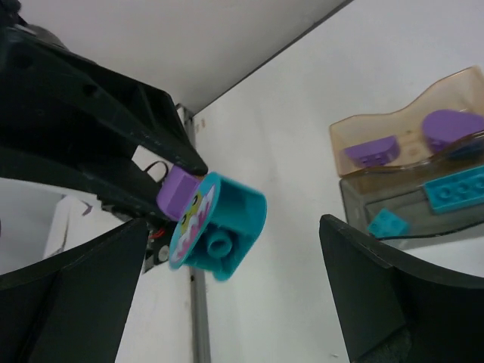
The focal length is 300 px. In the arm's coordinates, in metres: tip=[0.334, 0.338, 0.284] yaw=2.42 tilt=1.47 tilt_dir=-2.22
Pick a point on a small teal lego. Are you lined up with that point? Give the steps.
Small teal lego: pixel (222, 221)
Spot straight below the gripper: (247, 231)
Gap right in the picture ≈ -0.007 m
Gap up in the picture ≈ 0.002 m
Picture right, in the arm's axes = (cos(yaw), sin(yaw)) = (cos(2.42), sin(2.42)) = (-0.751, 0.661)
Picture up, in the arm's axes = (-sin(yaw), cos(yaw)) = (-0.661, -0.751)
Move = gap right × picture right + gap up × picture up = -0.007 × (-0.751, 0.661) + 0.002 × (-0.661, -0.751) = (0.004, -0.006) m
Goal = tip + move = (0.334, 0.338) + (0.004, -0.006) = (0.338, 0.332) m
Distance to move = √(0.004² + (-0.006)²) = 0.007 m
Lined up (within 0.02 m)? 0.007 < 0.02, so yes
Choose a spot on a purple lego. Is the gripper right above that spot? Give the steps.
Purple lego: pixel (380, 151)
Spot straight below the gripper: (247, 231)
Gap right in the picture ≈ 0.062 m
Gap up in the picture ≈ 0.161 m
Picture right, in the arm's axes = (cos(yaw), sin(yaw)) = (cos(2.42), sin(2.42)) = (-0.751, 0.661)
Picture up, in the arm's axes = (-sin(yaw), cos(yaw)) = (-0.661, -0.751)
Move = gap right × picture right + gap up × picture up = 0.062 × (-0.751, 0.661) + 0.161 × (-0.661, -0.751) = (-0.153, -0.080) m
Goal = tip + move = (0.334, 0.338) + (-0.153, -0.080) = (0.181, 0.258) m
Distance to move = √((-0.153)² + (-0.080)²) = 0.173 m
Lined up (within 0.02 m)? 0.173 ≥ 0.02, so no
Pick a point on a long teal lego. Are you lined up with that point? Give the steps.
Long teal lego: pixel (457, 190)
Spot straight below the gripper: (247, 231)
Gap right in the picture ≈ 0.119 m
Gap up in the picture ≈ 0.092 m
Picture right, in the arm's axes = (cos(yaw), sin(yaw)) = (cos(2.42), sin(2.42)) = (-0.751, 0.661)
Picture up, in the arm's axes = (-sin(yaw), cos(yaw)) = (-0.661, -0.751)
Move = gap right × picture right + gap up × picture up = 0.119 × (-0.751, 0.661) + 0.092 × (-0.661, -0.751) = (-0.150, 0.010) m
Goal = tip + move = (0.334, 0.338) + (-0.150, 0.010) = (0.184, 0.348) m
Distance to move = √((-0.150)² + 0.010²) = 0.150 m
Lined up (within 0.02 m)? 0.150 ≥ 0.02, so no
